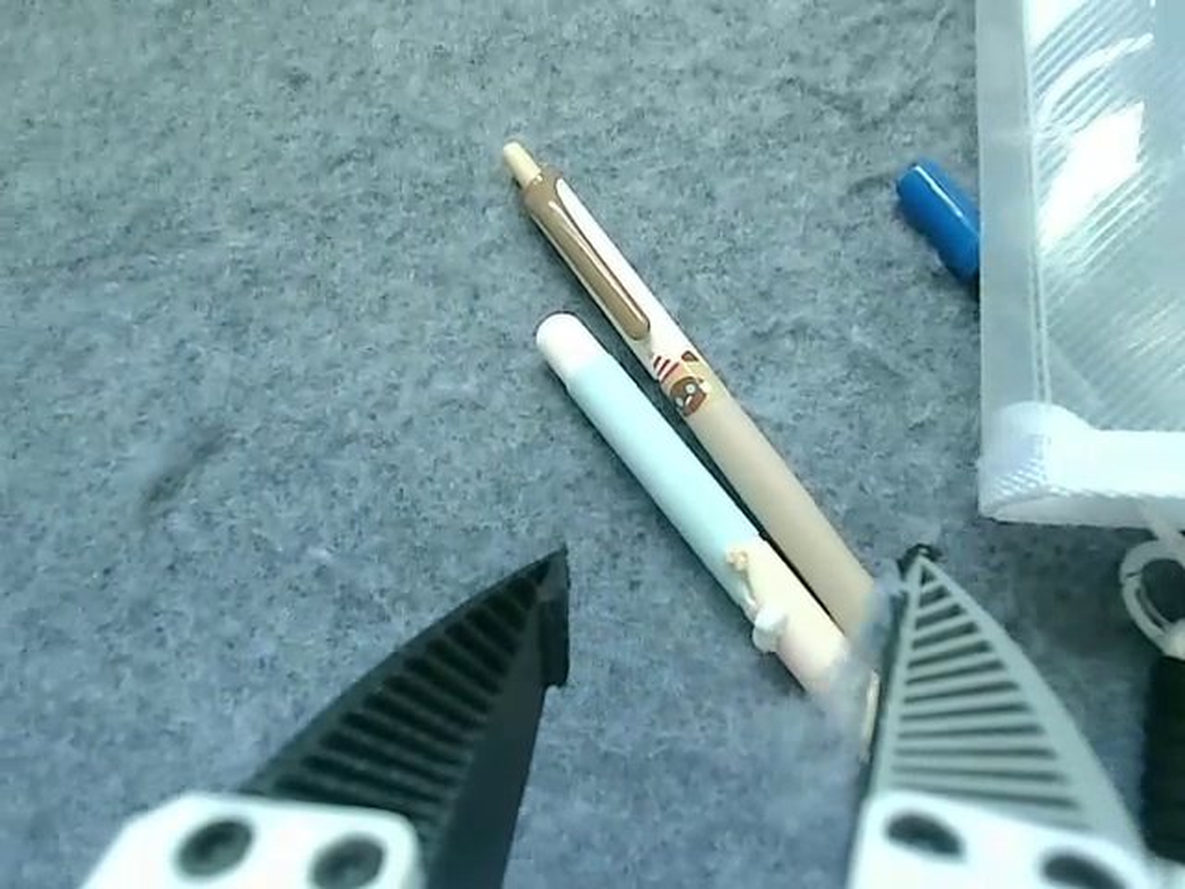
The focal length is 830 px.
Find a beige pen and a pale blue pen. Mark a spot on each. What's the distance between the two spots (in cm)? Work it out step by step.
Beige pen: at (730, 436), depth: about 16.5 cm
Pale blue pen: at (791, 625), depth: about 15.5 cm
Difference across the image: about 3.6 cm
Depth difference = 16.5 - 15.5 = 1.0 cm
Distance = sqrt(difference across the image^2 + depth difference^2) = sqrt(3.6^2 + 1.0^2) = 3.7 cm
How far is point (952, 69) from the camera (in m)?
0.18
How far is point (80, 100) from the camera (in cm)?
22.9
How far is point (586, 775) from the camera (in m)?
0.17
